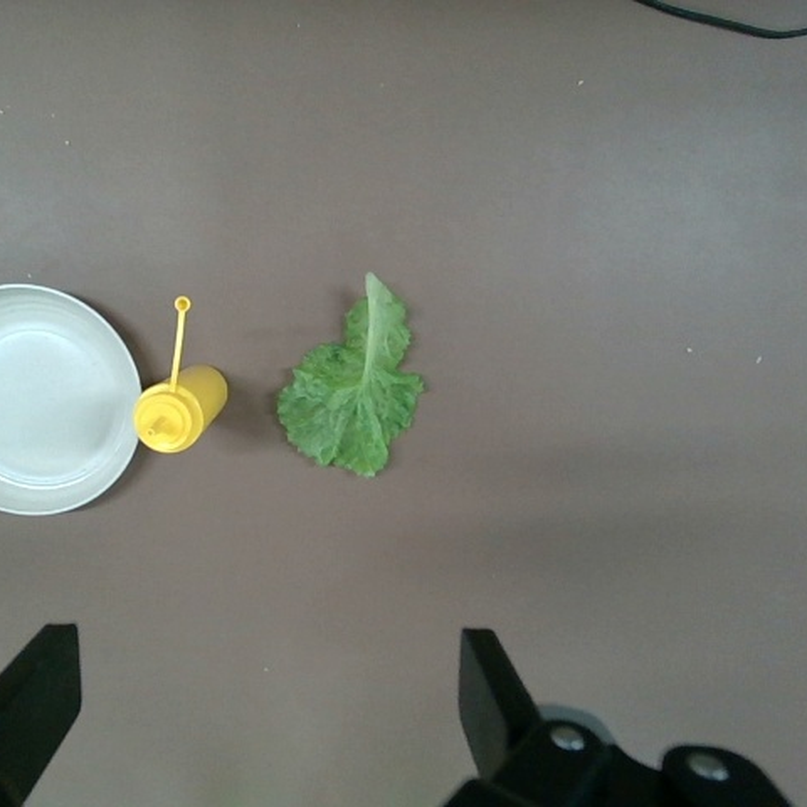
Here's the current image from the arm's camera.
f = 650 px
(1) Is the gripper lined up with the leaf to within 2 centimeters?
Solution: No
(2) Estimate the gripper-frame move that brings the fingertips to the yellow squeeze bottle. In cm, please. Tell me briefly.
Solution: Should be 7.8 centimeters to the left, 2.9 centimeters up and 26.4 centimeters forward.
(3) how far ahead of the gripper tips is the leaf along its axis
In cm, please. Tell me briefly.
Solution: Looks like 39.5 centimeters.
